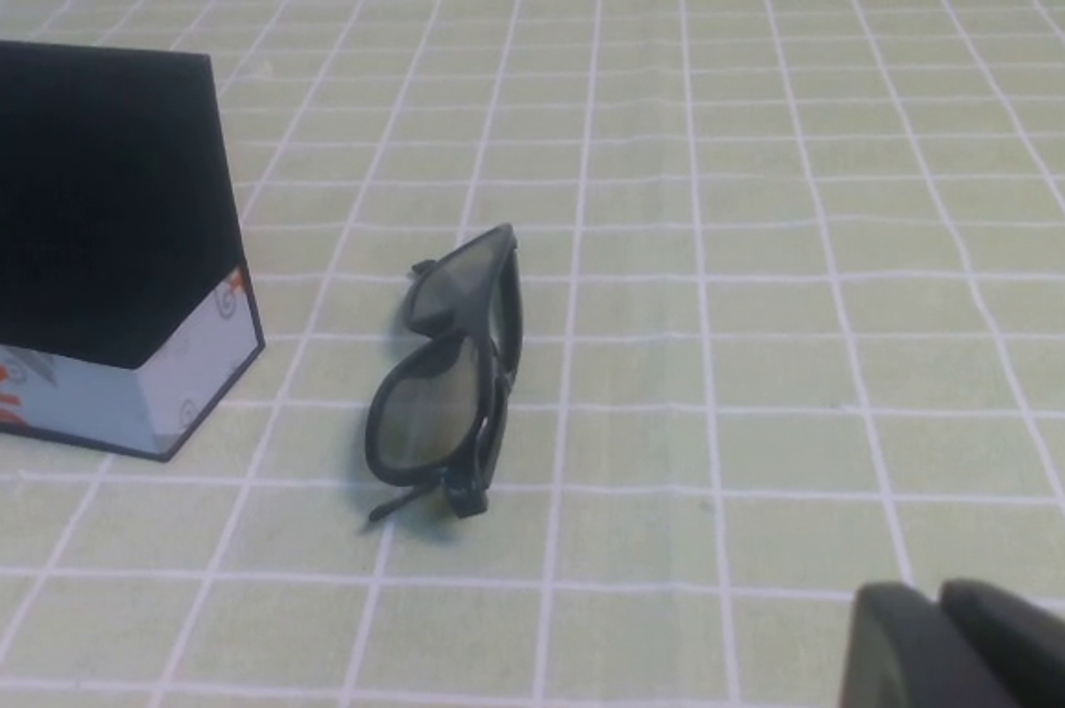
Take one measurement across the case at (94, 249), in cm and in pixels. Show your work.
Actual span ≈ 12.5 cm
Opposite edges: (94, 48), (94, 447)
Apparent span = 447 - 48 = 399 px
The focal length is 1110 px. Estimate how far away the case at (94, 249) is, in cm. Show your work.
Depth = focal length * actual span / apparent span = 1110 * 12.5 / 399 = 34.8 cm
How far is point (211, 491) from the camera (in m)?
0.35
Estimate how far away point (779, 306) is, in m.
0.42
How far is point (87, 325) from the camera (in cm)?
35.6
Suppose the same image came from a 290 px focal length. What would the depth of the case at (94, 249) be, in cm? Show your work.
Depth = focal length * actual span / apparent span = 290 * 12.5 / 399 = 9.1 cm
